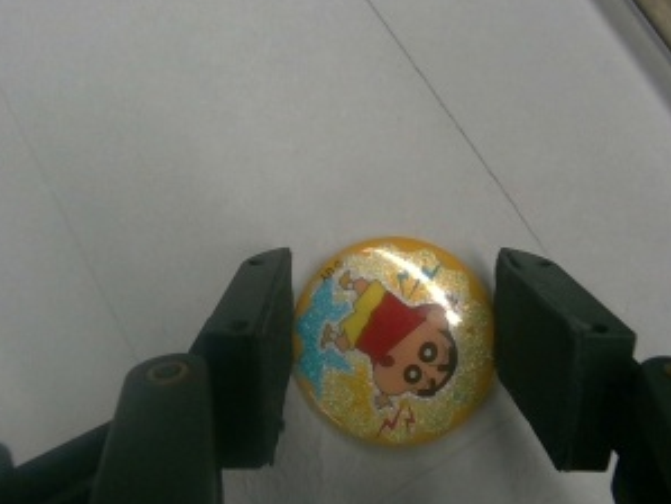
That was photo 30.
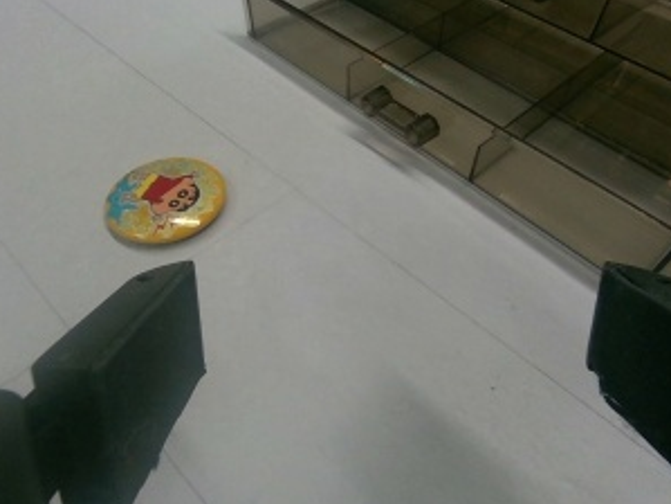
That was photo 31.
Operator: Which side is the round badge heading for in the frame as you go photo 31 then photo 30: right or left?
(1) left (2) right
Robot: (2) right
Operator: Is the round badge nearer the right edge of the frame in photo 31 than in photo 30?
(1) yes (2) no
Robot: (2) no
